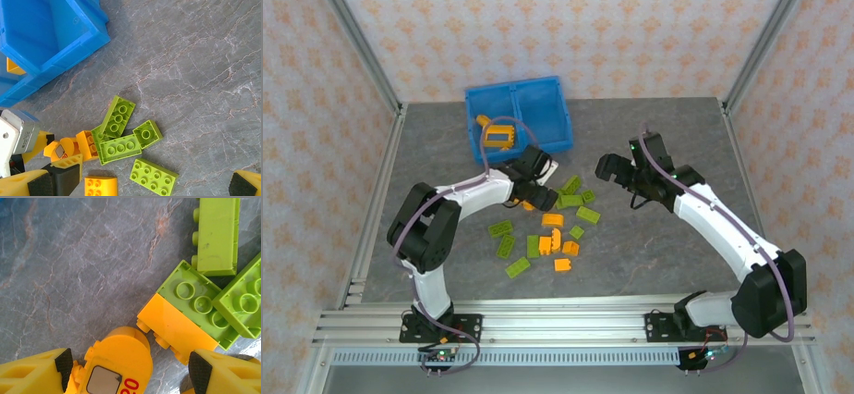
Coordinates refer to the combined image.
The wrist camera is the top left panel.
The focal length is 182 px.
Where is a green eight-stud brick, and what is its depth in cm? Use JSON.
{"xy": [153, 178], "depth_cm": 25.2}
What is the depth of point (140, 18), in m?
0.317
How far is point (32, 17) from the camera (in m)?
0.365
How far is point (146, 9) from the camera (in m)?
0.314
